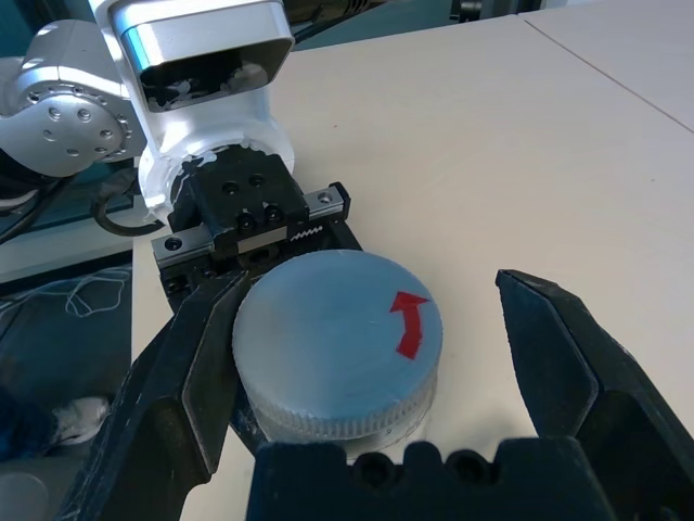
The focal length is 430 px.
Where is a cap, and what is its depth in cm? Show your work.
Location: (338, 338)
Edges: (232, 336), (439, 359)
Size in pixels = sqrt((439 - 232)^2 + (359 - 336)^2) = 208 px
Real size: about 4.6 cm
Depth = focal length * real size / size in pixels = 430 * 4.6 / 208 = 9.5 cm
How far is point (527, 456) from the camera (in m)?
0.061
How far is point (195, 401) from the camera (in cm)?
8.0
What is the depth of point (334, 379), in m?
0.090
